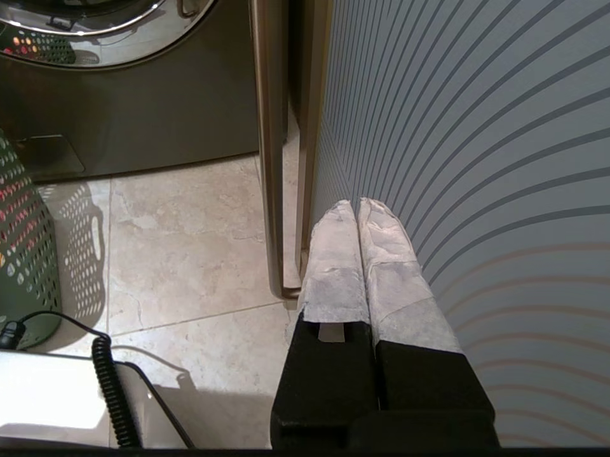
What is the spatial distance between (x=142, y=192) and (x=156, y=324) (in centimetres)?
31.3

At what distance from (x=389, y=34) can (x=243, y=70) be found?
57.6 centimetres

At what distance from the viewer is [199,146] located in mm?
911

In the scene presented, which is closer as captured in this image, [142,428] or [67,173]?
[142,428]

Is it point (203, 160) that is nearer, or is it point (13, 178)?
point (13, 178)

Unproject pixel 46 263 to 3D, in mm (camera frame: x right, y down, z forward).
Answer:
(-459, 62, 744)

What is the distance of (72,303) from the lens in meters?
0.785

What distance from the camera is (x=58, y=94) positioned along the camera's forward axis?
747mm

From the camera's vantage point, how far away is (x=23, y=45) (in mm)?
664

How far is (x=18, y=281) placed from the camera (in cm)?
61.7

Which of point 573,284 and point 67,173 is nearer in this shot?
point 573,284

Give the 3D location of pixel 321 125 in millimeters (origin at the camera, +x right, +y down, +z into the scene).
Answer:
(18, -110, 442)

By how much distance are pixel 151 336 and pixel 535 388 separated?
2.253 ft

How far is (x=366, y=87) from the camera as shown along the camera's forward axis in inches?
12.41

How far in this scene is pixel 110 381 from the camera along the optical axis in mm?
473

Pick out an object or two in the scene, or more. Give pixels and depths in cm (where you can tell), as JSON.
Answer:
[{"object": "coiled cable", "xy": [105, 380]}, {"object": "basket", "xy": [9, 254], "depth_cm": 60.7}]

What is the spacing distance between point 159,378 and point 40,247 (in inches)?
12.38

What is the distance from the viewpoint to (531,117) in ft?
0.566
